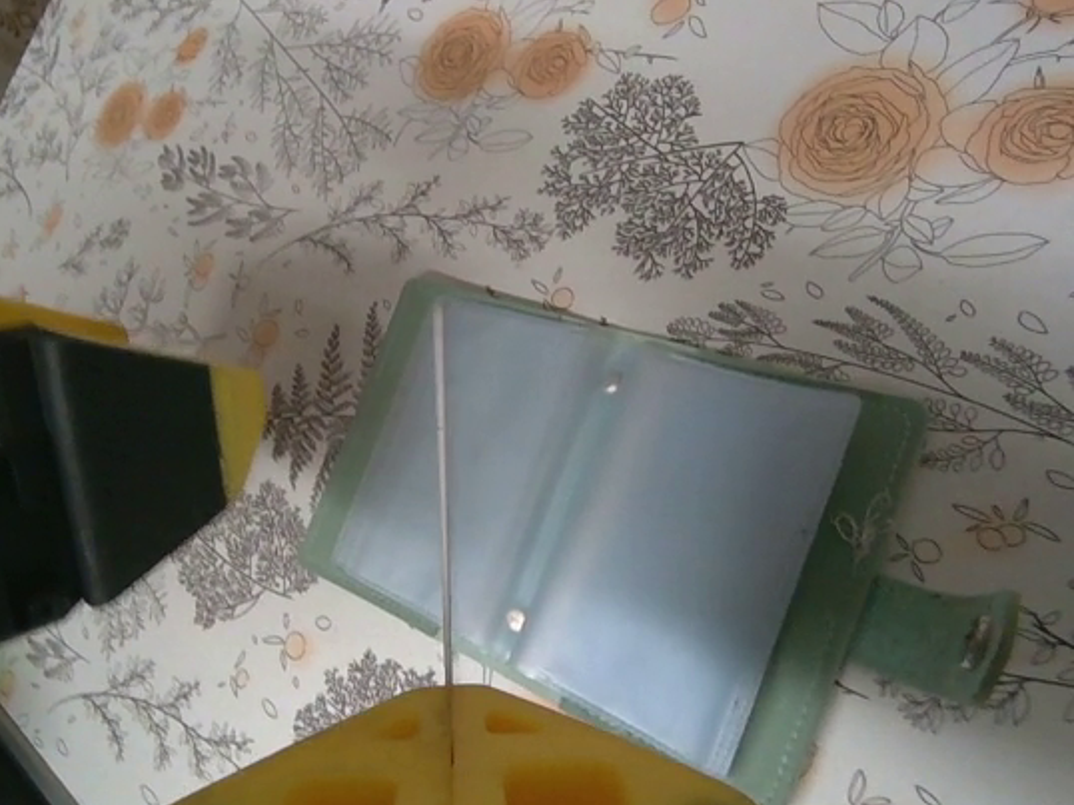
Prompt: How much jaw opening does the card holder at column 671, row 508 require?
Response: 10.2 centimeters

Prompt: Camera-to-card holder at column 671, row 508 range?
Response: 20.9 centimeters

